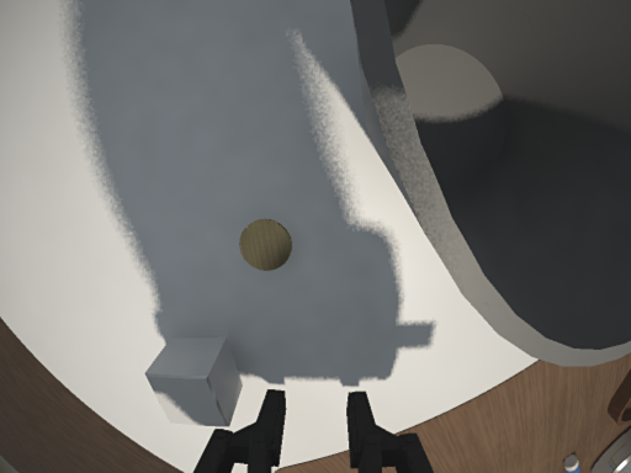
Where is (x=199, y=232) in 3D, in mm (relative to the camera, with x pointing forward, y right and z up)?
(127, -49, 2)

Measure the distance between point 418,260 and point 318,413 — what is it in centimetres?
9.8

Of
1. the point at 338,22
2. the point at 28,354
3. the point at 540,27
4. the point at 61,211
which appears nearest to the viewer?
the point at 540,27

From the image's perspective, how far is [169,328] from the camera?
14.1 centimetres

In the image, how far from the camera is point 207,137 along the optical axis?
11.7 centimetres

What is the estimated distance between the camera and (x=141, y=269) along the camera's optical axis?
13.3 cm

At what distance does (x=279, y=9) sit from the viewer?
102 mm

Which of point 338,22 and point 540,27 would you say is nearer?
point 540,27

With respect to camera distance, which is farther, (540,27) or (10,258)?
(10,258)

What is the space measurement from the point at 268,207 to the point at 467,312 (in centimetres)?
10.3

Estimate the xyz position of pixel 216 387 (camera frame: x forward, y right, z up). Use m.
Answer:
(0.116, -0.041, -0.063)

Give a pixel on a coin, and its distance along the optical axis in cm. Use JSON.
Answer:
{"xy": [265, 244], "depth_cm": 12.6}

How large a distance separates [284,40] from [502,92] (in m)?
0.09

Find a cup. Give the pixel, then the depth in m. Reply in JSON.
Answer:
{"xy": [513, 157], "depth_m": 0.102}

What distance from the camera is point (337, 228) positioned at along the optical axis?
12.6cm

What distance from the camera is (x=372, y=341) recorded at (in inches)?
5.48

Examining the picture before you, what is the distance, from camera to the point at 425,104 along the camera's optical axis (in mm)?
108

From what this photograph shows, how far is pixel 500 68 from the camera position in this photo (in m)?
0.10

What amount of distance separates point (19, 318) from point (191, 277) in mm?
159

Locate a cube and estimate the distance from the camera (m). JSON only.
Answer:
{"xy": [196, 381], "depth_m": 0.111}
